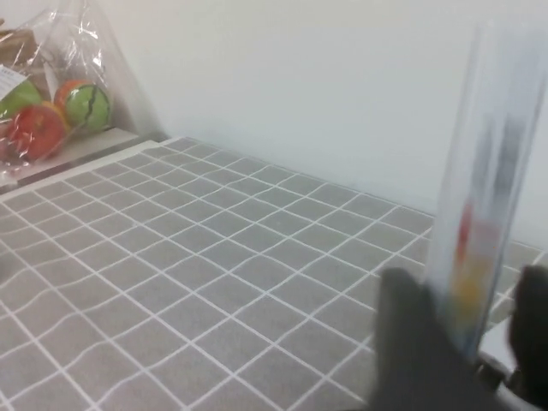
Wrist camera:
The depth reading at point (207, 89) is 81.3 centimeters.
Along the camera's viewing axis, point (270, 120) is 73.4 centimeters out.
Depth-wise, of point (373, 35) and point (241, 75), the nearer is point (373, 35).
